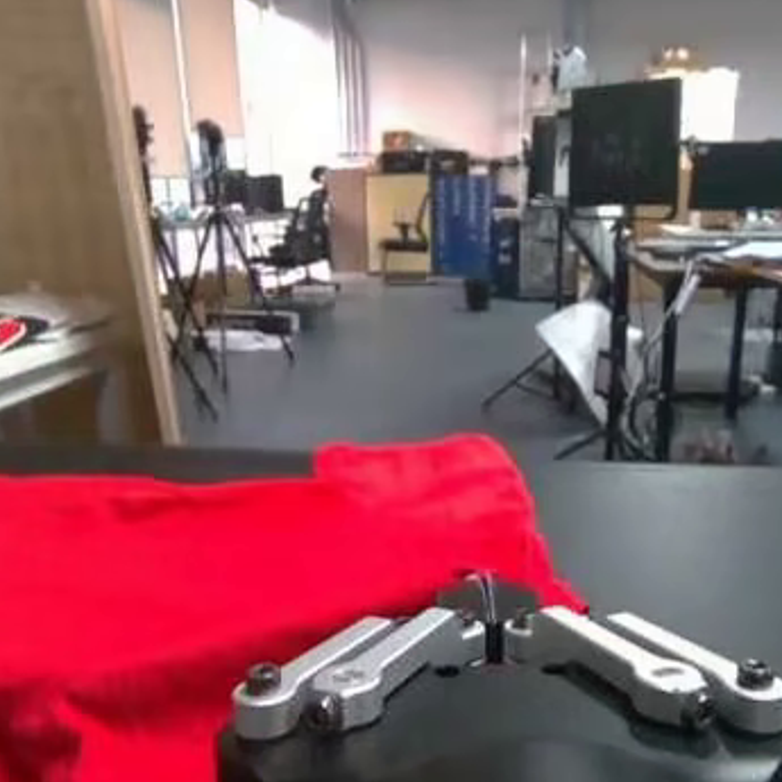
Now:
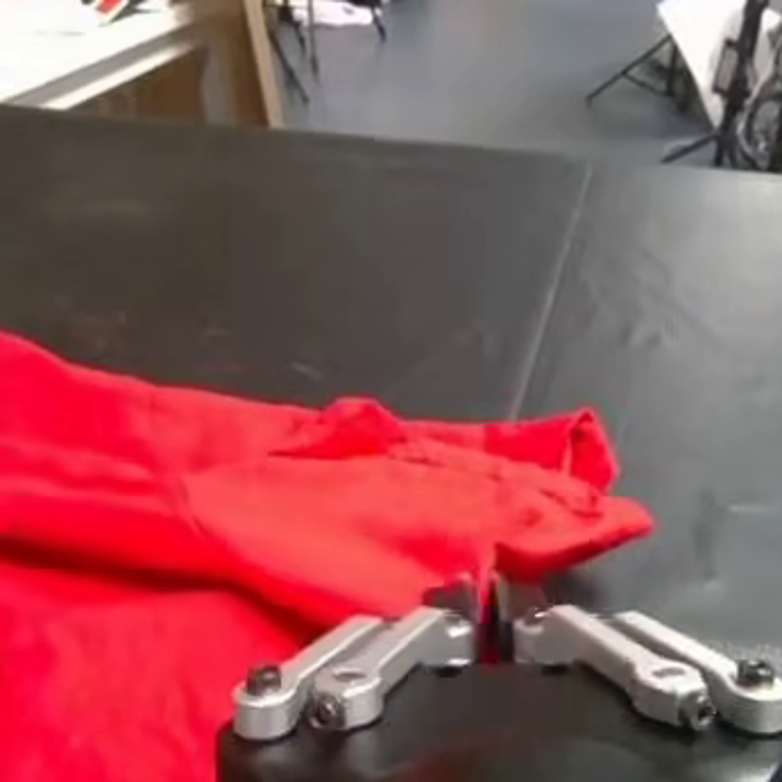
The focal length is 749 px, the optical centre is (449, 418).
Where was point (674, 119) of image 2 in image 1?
[564, 418]
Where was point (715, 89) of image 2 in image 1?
[596, 392]
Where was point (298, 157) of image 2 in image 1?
[168, 472]
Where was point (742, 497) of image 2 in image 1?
out of view
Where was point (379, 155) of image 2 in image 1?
[257, 466]
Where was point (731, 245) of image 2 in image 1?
[627, 539]
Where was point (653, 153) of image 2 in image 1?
[548, 450]
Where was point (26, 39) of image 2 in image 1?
out of view
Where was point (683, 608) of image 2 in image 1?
out of view
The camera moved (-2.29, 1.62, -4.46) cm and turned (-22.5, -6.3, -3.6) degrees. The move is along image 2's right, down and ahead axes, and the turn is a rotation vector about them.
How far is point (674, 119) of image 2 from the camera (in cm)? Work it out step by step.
Same point in image 1: (564, 418)
Lens distortion: small
Corrected for the turn = (564, 418) rotated by (22.5, 6.3, 3.6) degrees = (674, 115)
Parallax in y = 115 - 119 = -4 px, too small to triangulate
Estimated depth ≈ 302.0 cm
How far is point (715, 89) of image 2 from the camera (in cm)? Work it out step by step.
Same point in image 1: (596, 392)
Lens distortion: small
Corrected for the turn = (596, 392) rotated by (22.5, 6.3, 3.6) degrees = (715, 85)
Parallax in y = 85 - 89 = -4 px, too small to triangulate
Estimated depth ≈ 282.6 cm
